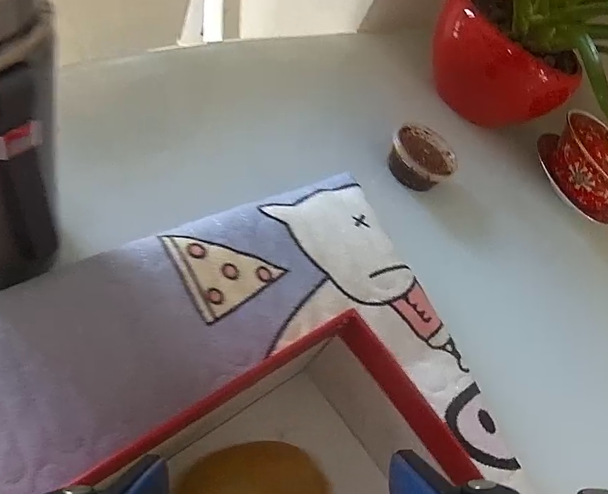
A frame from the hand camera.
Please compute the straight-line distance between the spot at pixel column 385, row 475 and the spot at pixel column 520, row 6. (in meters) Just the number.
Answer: 0.426
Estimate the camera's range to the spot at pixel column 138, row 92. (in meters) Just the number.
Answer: 0.391
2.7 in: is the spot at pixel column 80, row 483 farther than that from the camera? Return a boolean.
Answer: true
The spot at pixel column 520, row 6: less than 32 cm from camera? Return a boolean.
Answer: false
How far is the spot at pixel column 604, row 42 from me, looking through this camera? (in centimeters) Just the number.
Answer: 43.3
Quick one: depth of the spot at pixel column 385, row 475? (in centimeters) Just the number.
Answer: 25.8
